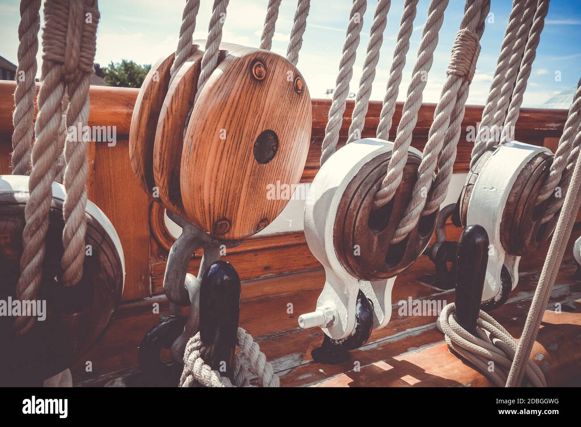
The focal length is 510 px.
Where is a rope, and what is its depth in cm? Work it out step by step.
Pixel: (486, 347)
Opposite edges: (439, 315), (544, 386)
Apparent size = sqrt((544 - 439)^2 + (386 - 315)^2) = 127 px
Real size ≈ 20.0 cm
Depth = focal length * real size / apparent size = 510 * 20.0 / 127 = 80.3 cm
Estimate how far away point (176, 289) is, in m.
0.678
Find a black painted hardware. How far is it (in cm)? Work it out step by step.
Pixel: (220, 315)
Opposite edges: (218, 371), (221, 261)
Apparent size = sqrt((221 - 218)^2 + (371 - 261)^2) = 110 px
Real size ≈ 13.2 cm
Depth = focal length * real size / apparent size = 510 * 13.2 / 110 = 61.2 cm
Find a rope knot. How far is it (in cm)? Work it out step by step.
Pixel: (464, 54)
Opposite edges: (461, 76), (469, 29)
Apparent size = sqrt((469 - 461)^2 + (76 - 29)^2) = 48 px
Real size ≈ 6.6 cm
Depth = focal length * real size / apparent size = 510 * 6.6 / 48 = 70.1 cm
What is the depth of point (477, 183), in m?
0.884
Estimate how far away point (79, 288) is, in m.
0.564
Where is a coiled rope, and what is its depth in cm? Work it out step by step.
Pixel: (237, 367)
Opposite edges: (184, 365), (271, 365)
Apparent size = 271 - 184 = 87 px
Real size ≈ 10.7 cm
Depth = focal length * real size / apparent size = 510 * 10.7 / 87 = 62.7 cm
